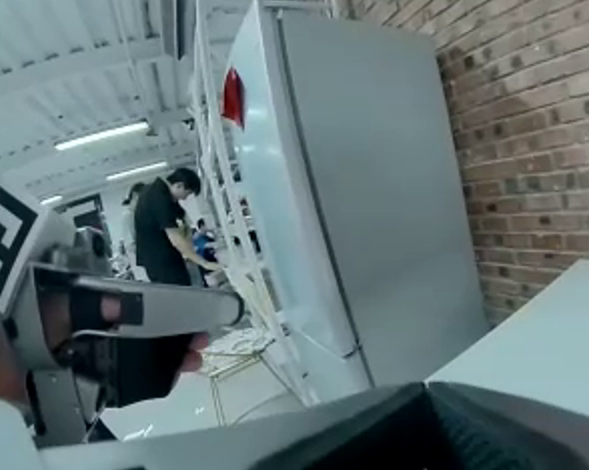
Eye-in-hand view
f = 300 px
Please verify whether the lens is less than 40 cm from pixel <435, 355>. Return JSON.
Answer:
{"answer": false}
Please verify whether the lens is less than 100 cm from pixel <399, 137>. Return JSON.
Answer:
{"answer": true}
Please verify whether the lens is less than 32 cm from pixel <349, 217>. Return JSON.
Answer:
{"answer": false}
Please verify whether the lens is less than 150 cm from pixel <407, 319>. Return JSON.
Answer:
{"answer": true}
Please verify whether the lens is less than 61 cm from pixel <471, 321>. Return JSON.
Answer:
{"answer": false}
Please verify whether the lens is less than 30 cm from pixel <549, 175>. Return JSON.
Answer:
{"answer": false}
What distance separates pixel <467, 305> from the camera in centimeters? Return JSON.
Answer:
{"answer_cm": 85}
